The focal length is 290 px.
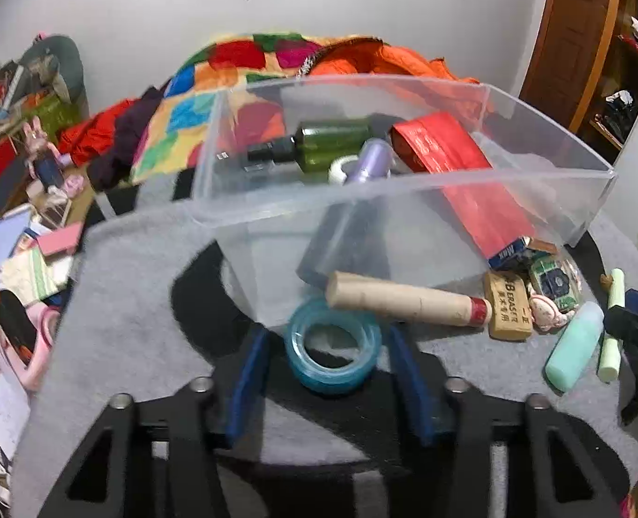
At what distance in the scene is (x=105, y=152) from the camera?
60.7cm

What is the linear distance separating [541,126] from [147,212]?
325 millimetres

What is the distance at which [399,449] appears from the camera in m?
0.093

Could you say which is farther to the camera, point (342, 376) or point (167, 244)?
point (167, 244)

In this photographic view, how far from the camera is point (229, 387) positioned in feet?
0.254

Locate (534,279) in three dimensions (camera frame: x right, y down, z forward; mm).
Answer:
(128, 12, 137)

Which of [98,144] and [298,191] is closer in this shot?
[298,191]

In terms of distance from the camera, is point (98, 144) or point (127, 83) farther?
point (127, 83)

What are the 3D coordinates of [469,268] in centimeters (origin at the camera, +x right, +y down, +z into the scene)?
(8.3, 0.6, 14.3)

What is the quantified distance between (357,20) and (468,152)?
5.435 ft

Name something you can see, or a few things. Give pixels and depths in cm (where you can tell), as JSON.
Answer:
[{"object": "purple bottle", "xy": [372, 163], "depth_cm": 14.8}, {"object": "blue tape roll", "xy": [333, 352], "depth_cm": 12.4}, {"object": "red box", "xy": [452, 156], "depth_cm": 18.2}, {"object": "tan tube", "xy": [410, 303], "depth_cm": 11.2}, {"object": "cork block", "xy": [510, 313], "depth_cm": 12.2}, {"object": "clear plastic bin", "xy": [564, 198]}]

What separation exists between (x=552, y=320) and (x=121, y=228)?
0.284 m

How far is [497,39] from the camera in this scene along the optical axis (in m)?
1.307

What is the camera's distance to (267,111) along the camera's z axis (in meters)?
0.197

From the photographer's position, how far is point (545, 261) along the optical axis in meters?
0.134

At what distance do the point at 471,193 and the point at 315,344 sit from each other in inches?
3.63

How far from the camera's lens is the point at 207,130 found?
0.402ft

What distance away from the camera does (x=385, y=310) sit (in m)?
0.111
